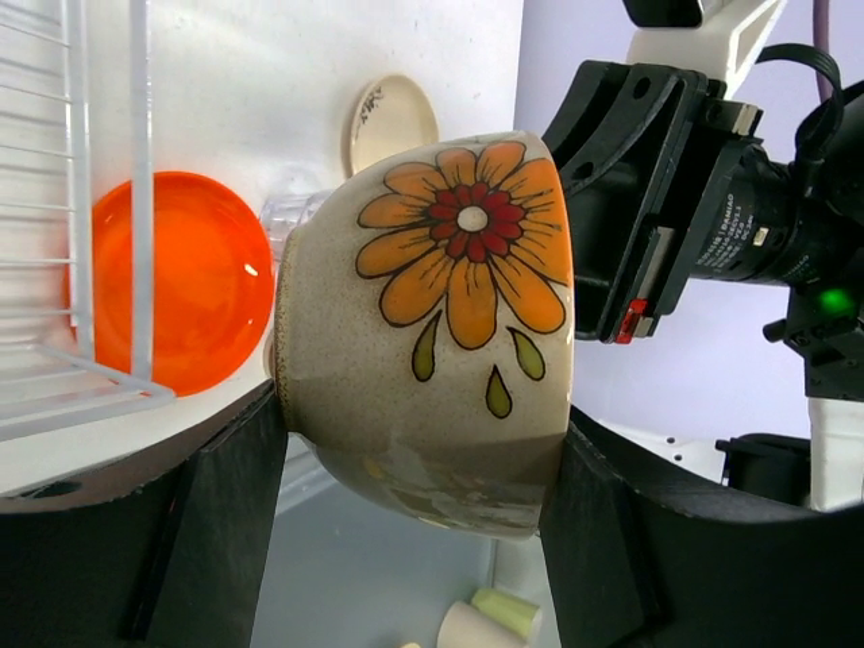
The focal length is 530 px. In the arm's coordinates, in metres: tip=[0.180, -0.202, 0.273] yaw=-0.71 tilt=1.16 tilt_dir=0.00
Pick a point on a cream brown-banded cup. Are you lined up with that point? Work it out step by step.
Cream brown-banded cup: at (424, 344)
Spot straight below the gripper: left of the picture
Gap right in the picture ≈ -0.030 m, ignoring height (the point only appears right of the landing spot because of the viewpoint)
Gap up in the picture ≈ 0.024 m
Picture right, in the arm's axes = (cos(yaw), sin(yaw)) = (cos(-0.71), sin(-0.71)) = (0.758, -0.652)
Picture up, in the arm's axes = (-sin(yaw), cos(yaw)) = (0.652, 0.758)
Move = gap right × picture right + gap up × picture up = -0.030 × (0.758, -0.652) + 0.024 × (0.652, 0.758) = (-0.007, 0.038) m
Target = tip + move = (0.180, -0.202) + (-0.007, 0.038) = (0.173, -0.164) m
Length of the move = √((-0.007)² + 0.038²) = 0.039 m
Lined up (within 0.02 m)? 0.039 ≥ 0.02, so no
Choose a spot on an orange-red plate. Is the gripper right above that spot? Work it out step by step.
Orange-red plate: at (213, 262)
Spot straight below the gripper: left of the picture
Gap right in the picture ≈ 0.131 m
Gap up in the picture ≈ 0.006 m
Picture right, in the arm's axes = (cos(yaw), sin(yaw)) = (cos(-0.71), sin(-0.71)) = (0.758, -0.652)
Picture up, in the arm's axes = (-sin(yaw), cos(yaw)) = (0.652, 0.758)
Move = gap right × picture right + gap up × picture up = 0.131 × (0.758, -0.652) + 0.006 × (0.652, 0.758) = (0.103, -0.081) m
Target = tip + move = (0.180, -0.202) + (0.103, -0.081) = (0.283, -0.283) m
Length of the move = √(0.103² + (-0.081)²) = 0.131 m
Lined up (within 0.02 m)? 0.131 ≥ 0.02, so no
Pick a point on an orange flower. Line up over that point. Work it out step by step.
Orange flower: at (475, 223)
Spot straight below the gripper: left of the picture
Gap right in the picture ≈ -0.016 m, ignoring height (the point only appears right of the landing spot because of the viewpoint)
Gap up in the picture ≈ 0.047 m
Picture right, in the arm's axes = (cos(yaw), sin(yaw)) = (cos(-0.71), sin(-0.71)) = (0.758, -0.652)
Picture up, in the arm's axes = (-sin(yaw), cos(yaw)) = (0.652, 0.758)
Move = gap right × picture right + gap up × picture up = -0.016 × (0.758, -0.652) + 0.047 × (0.652, 0.758) = (0.019, 0.046) m
Target = tip + move = (0.180, -0.202) + (0.019, 0.046) = (0.199, -0.156) m
Length of the move = √(0.019² + 0.046²) = 0.050 m
Lined up before the move (within 0.02 m)? 0.050 ≥ 0.02, so no
